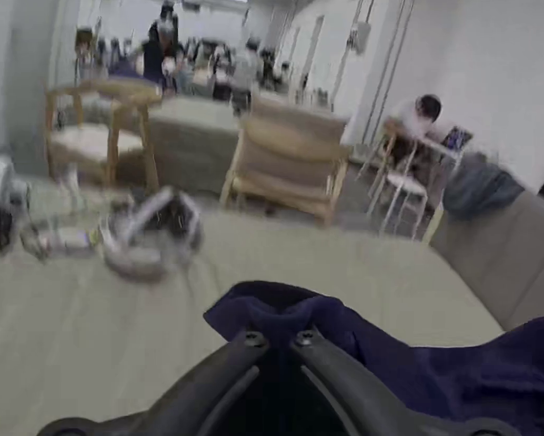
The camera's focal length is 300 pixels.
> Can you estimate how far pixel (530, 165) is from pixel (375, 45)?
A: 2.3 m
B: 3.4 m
A: 2.3 m
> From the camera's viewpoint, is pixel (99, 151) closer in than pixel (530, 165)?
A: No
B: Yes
B: Yes
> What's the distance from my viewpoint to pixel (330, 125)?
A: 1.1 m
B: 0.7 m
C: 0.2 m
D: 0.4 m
A: 1.1 m
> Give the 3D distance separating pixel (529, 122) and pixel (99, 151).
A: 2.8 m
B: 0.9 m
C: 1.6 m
A: 2.8 m
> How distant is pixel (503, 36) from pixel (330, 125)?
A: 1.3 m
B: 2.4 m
B: 2.4 m
